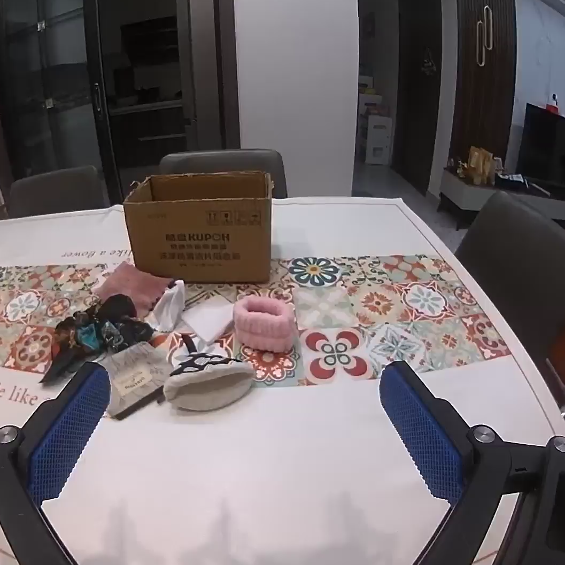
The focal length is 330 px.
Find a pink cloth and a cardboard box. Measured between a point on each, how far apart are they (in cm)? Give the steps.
Pink cloth: at (146, 288), depth ≈ 51.9 cm
Cardboard box: at (196, 229), depth ≈ 50.1 cm
Gap in the image plane ≈ 12.7 cm
Depth gap = 51.9 − 50.1 = 1.8 cm
Total distance = √(gap in the image plane² + depth gap²) = √(12.7² + 1.8²) = 12.8 cm
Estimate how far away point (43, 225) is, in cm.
82.9
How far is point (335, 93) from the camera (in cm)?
141.1
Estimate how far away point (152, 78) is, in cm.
326.6
